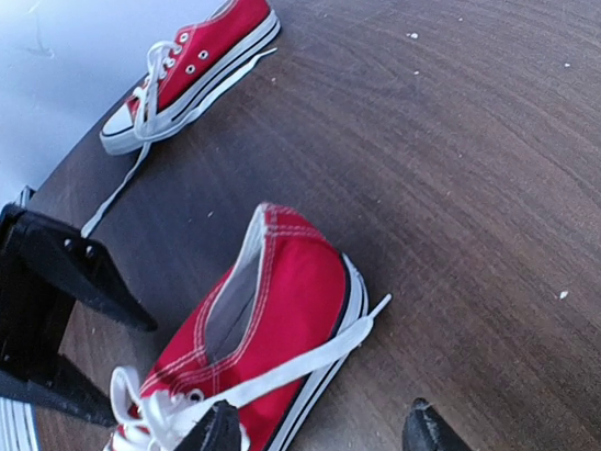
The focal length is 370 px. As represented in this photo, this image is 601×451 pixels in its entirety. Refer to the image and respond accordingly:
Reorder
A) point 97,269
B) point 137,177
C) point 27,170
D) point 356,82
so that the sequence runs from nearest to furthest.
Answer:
point 97,269 → point 356,82 → point 137,177 → point 27,170

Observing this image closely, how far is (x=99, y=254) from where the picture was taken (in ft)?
0.651

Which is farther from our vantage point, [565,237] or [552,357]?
[565,237]

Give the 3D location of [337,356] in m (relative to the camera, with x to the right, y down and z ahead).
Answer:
(0.017, 0.063, 0.173)

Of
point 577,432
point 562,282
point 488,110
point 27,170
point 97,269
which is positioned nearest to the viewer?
point 577,432

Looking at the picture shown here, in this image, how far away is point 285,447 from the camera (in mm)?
174

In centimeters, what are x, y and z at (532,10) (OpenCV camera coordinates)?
(20.9, -19.5, 25.2)

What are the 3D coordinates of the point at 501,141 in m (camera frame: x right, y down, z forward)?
(0.129, -0.054, 0.211)

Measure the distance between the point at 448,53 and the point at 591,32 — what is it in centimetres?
13.4

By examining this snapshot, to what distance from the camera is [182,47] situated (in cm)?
35.3

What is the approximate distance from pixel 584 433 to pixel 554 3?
34.4 centimetres

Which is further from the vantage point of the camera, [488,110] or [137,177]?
[137,177]

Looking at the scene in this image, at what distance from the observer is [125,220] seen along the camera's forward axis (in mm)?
346

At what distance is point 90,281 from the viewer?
0.536 ft

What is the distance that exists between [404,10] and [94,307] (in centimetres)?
36.5

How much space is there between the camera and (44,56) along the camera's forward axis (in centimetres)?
45.6

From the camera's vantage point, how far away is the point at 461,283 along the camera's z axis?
183 mm

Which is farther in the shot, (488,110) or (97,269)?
(488,110)

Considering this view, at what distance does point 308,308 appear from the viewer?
16.9cm

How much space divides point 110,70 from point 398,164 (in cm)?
53.1

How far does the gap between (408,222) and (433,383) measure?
0.310 ft

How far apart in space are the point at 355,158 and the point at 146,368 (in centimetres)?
21.7

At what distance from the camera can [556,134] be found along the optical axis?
194mm
